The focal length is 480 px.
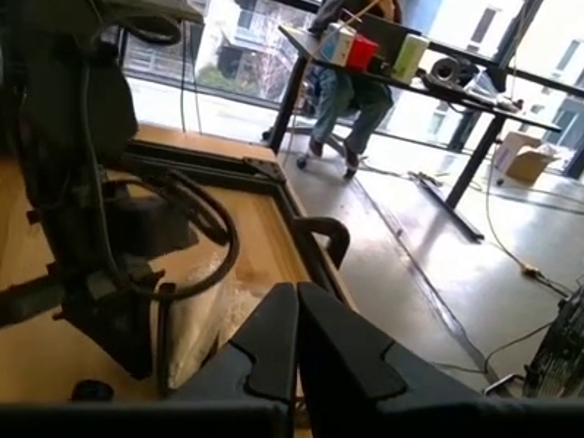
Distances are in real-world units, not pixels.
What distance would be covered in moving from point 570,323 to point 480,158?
1817mm

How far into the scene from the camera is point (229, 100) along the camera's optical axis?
3.664 metres

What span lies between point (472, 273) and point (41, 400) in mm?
2645

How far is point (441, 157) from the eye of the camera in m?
4.127

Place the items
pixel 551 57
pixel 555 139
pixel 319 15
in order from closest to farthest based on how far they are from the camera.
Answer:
pixel 319 15, pixel 551 57, pixel 555 139

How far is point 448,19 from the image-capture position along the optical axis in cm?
371.7

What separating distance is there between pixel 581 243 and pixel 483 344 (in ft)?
6.878

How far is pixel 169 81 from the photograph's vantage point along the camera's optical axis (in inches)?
138.49

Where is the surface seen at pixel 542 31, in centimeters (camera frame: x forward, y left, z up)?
(406.7, -205.8, 155.1)

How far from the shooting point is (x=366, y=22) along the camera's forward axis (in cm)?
244.3

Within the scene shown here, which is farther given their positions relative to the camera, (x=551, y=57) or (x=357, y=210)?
(x=551, y=57)

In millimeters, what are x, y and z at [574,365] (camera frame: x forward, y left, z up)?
(1639, -929, -484)

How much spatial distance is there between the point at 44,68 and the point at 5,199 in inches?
12.30

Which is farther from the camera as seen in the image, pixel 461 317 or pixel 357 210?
pixel 357 210

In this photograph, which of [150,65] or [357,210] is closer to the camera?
[357,210]

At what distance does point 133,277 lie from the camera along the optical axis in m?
0.340

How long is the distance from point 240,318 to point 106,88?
0.200 m

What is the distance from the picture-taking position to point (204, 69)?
3.512 metres

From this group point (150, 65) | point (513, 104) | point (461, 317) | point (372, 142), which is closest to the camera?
point (461, 317)

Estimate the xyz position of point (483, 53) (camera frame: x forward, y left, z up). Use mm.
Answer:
(3914, -1525, 1326)

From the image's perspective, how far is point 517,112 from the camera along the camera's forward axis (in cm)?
286.9

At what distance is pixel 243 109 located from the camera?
3.663 meters
